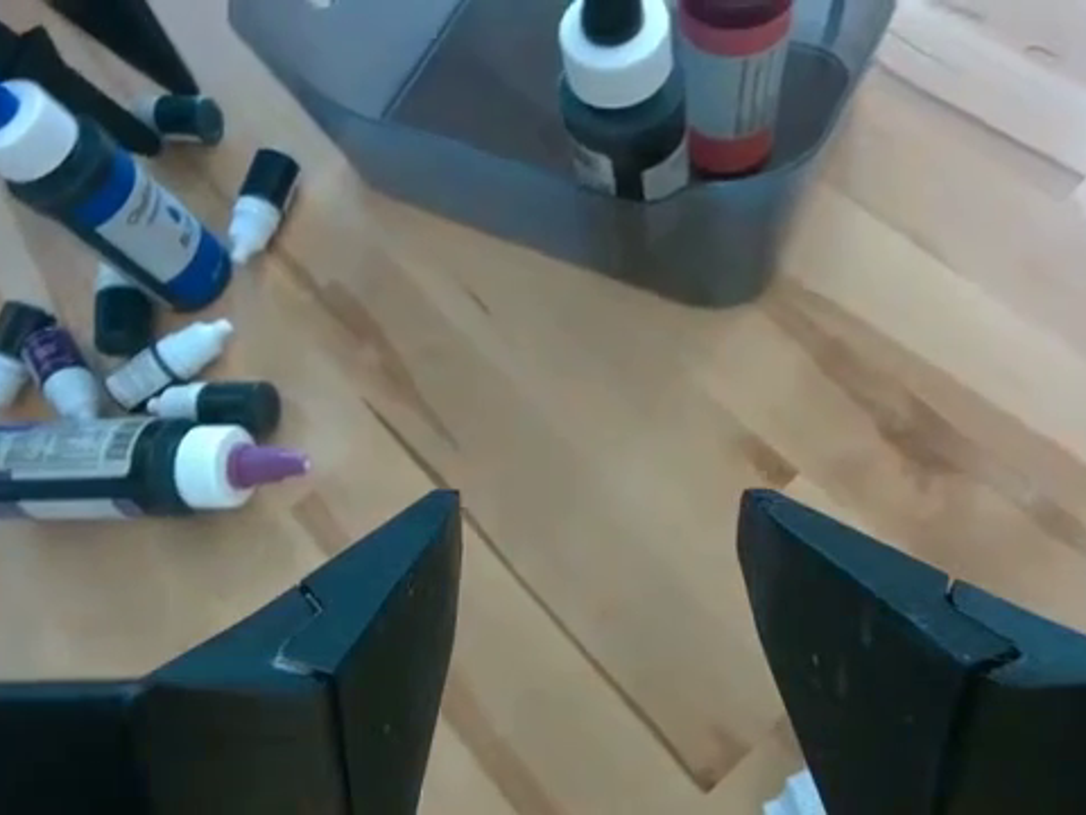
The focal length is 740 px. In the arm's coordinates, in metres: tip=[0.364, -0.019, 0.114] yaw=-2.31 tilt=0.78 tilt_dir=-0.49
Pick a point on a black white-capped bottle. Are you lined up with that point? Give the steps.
Black white-capped bottle: at (623, 89)
Going straight down, the gripper lands at: (681, 621)
Gap right in the image: about 0.000 m
Gap up in the image: about 0.118 m
Image right, in the arm's axes = (cos(yaw), sin(yaw)) = (cos(-2.31), sin(-2.31)) = (-0.674, -0.739)
Image up, in the arm's axes = (-sin(yaw), cos(yaw)) = (0.739, -0.674)
Move = gap right * image right + gap up * image up = 0.000 * (-0.674, -0.739) + 0.118 * (0.739, -0.674) = (0.087, -0.080) m
New position = tip + move = (0.364, -0.019) + (0.087, -0.080) = (0.451, -0.099) m
Length of the move = sqrt(0.087^2 + (-0.080)^2) = 0.118 m
Lined up (within 0.02 m)? 0.118 >= 0.02, so no
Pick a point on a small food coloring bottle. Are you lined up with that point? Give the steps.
Small food coloring bottle: at (109, 467)
Going straight down, the gripper lands at: (681, 621)
Gap right in the image: about -0.175 m
Gap up in the image: about 0.046 m
Image right, in the arm's axes = (cos(yaw), sin(yaw)) = (cos(-2.31), sin(-2.31)) = (-0.674, -0.739)
Image up, in the arm's axes = (-sin(yaw), cos(yaw)) = (0.739, -0.674)
Move = gap right * image right + gap up * image up = -0.175 * (-0.674, -0.739) + 0.046 * (0.739, -0.674) = (0.152, 0.098) m
New position = tip + move = (0.364, -0.019) + (0.152, 0.098) = (0.516, 0.079) m
Length of the move = sqrt(0.152^2 + 0.098^2) = 0.181 m
Lined up (within 0.02 m)? 0.181 >= 0.02, so no
